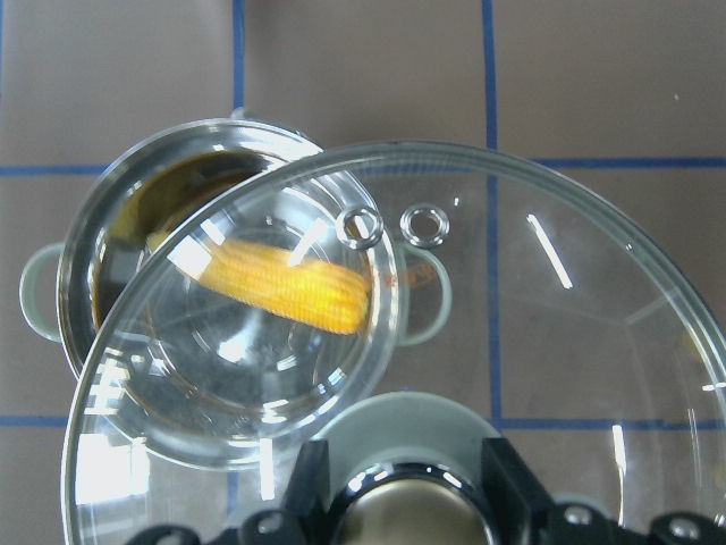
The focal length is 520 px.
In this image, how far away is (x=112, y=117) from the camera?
50.8 cm

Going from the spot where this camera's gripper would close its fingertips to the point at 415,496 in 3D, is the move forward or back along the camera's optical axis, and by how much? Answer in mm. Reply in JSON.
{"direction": "back", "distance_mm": 25}

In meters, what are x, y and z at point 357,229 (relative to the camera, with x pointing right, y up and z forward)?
(-0.006, 0.019, 0.258)

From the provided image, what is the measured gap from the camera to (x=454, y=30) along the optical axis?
1.642 ft

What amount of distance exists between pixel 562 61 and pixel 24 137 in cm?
52.5

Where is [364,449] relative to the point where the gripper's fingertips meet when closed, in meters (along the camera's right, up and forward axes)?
(-0.012, 0.007, -0.005)

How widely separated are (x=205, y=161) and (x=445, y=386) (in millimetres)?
261

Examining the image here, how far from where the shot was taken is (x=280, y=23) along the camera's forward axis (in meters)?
0.506

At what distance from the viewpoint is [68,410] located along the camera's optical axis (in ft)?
1.627

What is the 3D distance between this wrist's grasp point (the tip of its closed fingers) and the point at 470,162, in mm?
129

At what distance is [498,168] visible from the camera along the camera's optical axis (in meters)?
0.225

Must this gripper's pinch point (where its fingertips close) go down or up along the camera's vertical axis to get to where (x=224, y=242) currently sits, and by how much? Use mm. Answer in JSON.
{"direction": "up", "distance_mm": 72}

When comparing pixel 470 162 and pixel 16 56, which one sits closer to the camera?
pixel 470 162

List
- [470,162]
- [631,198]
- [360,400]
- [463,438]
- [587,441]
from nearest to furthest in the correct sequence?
1. [463,438]
2. [470,162]
3. [360,400]
4. [587,441]
5. [631,198]

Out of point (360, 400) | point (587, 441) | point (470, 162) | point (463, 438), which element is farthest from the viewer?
point (587, 441)

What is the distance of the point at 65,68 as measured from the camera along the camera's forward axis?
51.1cm

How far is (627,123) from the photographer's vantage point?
0.492 m

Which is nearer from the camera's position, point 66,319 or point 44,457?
point 66,319

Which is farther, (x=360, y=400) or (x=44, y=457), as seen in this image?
(x=44, y=457)

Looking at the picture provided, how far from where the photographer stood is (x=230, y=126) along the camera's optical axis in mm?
375

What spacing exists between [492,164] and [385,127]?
0.953 feet

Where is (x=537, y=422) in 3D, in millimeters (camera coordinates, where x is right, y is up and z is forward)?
(156, -144, 489)

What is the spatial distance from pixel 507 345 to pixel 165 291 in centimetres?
32.2

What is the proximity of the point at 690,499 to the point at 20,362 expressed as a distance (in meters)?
0.548

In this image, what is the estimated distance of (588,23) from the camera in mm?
497

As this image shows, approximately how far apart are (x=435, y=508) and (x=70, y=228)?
0.339 meters

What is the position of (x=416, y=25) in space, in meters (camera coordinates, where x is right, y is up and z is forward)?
(0.045, 0.233, 0.502)
